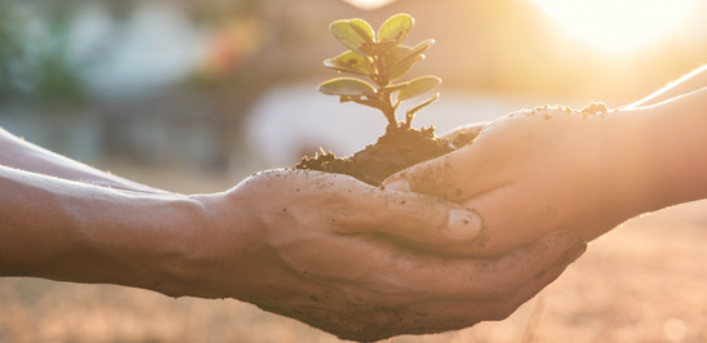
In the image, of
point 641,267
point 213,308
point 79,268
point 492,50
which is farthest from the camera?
point 492,50

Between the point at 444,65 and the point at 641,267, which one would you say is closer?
the point at 641,267

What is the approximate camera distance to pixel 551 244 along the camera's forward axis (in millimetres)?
1422

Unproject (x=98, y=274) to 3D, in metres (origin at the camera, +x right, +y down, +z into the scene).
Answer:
(-0.46, 0.19, 1.35)

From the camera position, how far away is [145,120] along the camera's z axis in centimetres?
1931

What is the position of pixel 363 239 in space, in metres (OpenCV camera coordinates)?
(0.02, 0.13, 1.35)

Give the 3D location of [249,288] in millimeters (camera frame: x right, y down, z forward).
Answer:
(-205, 234, 1450)

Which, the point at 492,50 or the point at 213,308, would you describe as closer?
the point at 213,308

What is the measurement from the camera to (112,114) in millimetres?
20142

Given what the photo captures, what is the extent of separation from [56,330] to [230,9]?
17118mm

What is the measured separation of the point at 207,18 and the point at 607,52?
1198 cm

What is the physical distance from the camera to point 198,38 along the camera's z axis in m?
21.9

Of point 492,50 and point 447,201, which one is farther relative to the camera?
point 492,50

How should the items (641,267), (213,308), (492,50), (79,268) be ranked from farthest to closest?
(492,50), (641,267), (213,308), (79,268)

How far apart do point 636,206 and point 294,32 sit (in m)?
19.9

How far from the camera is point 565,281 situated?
16.4 ft

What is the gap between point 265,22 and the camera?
19459 millimetres

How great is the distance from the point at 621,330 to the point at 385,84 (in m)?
2.61

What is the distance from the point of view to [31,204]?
121cm

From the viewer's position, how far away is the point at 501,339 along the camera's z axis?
10.8 feet

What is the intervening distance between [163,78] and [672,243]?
19612 mm

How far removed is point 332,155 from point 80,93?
20.7 meters

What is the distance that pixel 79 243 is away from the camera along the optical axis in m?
1.26
